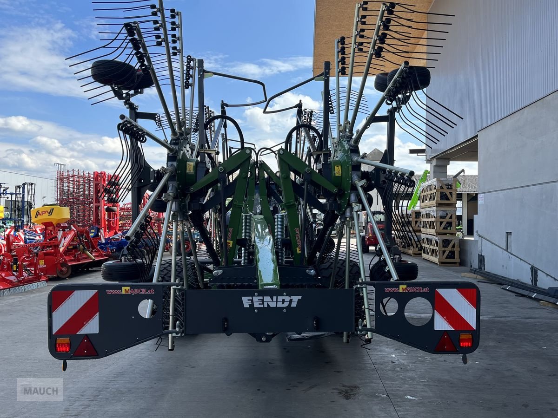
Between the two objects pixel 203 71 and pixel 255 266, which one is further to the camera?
pixel 203 71

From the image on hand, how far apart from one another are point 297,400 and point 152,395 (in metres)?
1.16

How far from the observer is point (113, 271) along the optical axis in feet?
13.0

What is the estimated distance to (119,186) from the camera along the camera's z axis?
3.98 metres

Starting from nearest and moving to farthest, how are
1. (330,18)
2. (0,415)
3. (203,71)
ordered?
(0,415) < (203,71) < (330,18)

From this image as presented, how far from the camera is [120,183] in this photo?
13.1 feet

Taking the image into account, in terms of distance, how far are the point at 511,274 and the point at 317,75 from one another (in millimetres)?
7664

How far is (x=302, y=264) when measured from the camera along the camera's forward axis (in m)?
4.19

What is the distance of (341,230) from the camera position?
418 centimetres

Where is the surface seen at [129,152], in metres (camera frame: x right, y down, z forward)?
(-1.33, -0.51, 4.03)

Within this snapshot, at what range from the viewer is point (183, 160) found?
4035 millimetres

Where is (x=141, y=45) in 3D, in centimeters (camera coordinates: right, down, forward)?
(-105, -124, 345)

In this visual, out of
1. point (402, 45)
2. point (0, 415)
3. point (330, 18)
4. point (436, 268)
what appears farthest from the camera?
point (330, 18)

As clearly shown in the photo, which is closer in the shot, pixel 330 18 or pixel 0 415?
pixel 0 415

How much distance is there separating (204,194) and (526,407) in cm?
320

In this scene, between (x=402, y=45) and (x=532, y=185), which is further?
(x=532, y=185)

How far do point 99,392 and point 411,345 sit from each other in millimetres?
2503

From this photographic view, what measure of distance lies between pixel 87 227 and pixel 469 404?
41.1 feet

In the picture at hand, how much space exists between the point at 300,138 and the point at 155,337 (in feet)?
11.8

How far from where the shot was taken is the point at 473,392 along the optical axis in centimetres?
378

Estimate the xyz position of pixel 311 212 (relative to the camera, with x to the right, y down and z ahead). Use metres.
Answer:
(0.42, 0.04, 5.76)

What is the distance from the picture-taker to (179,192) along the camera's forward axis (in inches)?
158

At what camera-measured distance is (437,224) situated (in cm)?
1352
